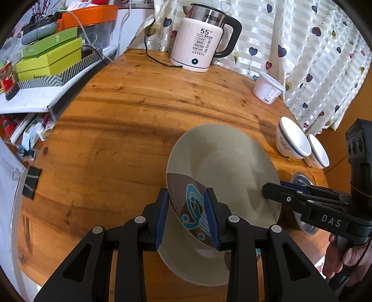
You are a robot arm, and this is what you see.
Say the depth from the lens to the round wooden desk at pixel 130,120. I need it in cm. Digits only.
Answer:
22.3
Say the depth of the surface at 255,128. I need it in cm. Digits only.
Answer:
31.3
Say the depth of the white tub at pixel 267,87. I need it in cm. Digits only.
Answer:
39.0
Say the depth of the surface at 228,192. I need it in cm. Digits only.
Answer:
14.8
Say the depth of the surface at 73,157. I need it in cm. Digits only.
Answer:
16.0
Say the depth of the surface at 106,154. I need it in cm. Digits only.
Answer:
17.9
